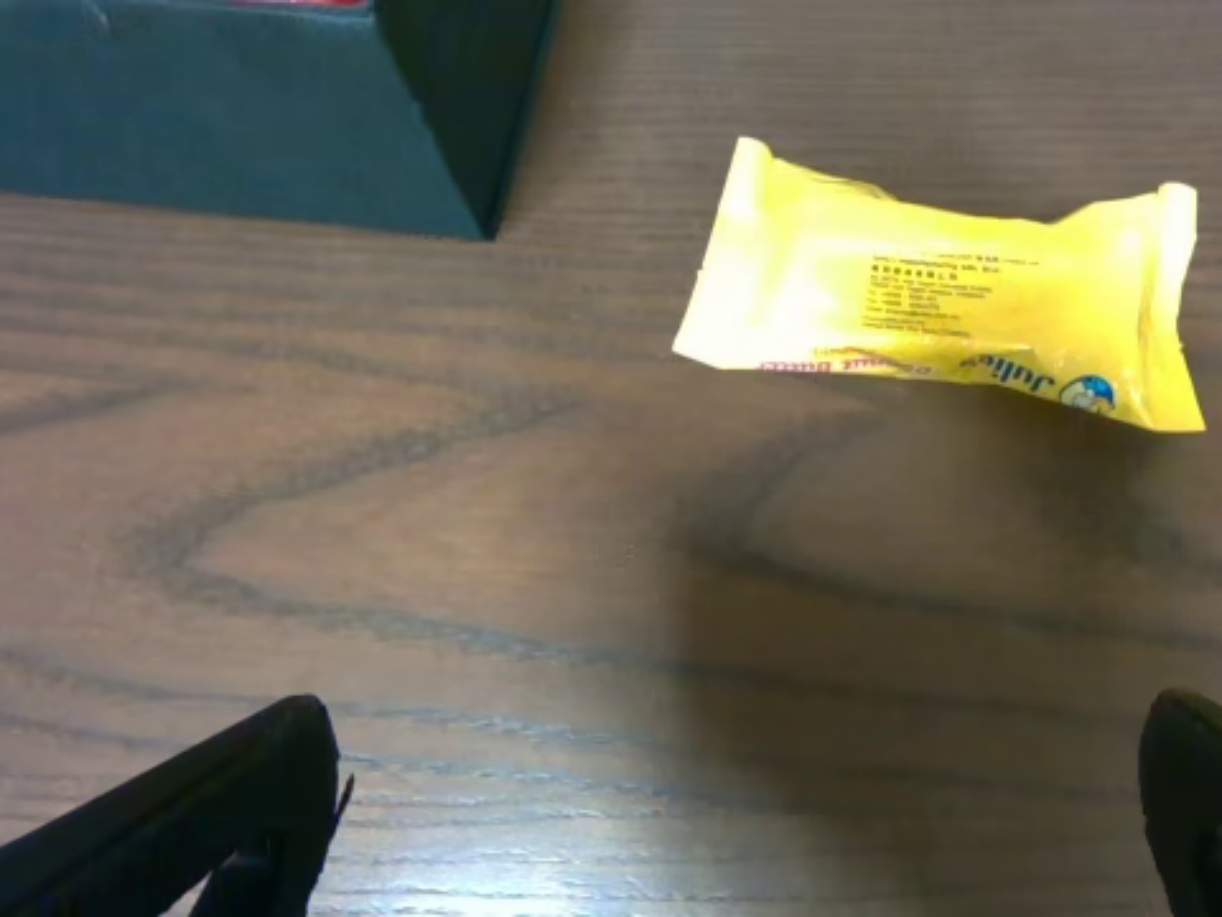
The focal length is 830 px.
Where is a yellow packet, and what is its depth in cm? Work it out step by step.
Position in the image: (866, 284)
Endpoints: (707, 258), (1178, 308)
Apparent size = sqrt((1178 - 707)**2 + (308 - 258)**2) = 474 px
Physical size ~ 11.9 cm
Depth = focal length * physical size / apparent size = 830 * 11.9 / 474 = 20.8 cm
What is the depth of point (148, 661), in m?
0.198
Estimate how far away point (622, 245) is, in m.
0.234
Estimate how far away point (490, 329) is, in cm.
22.6
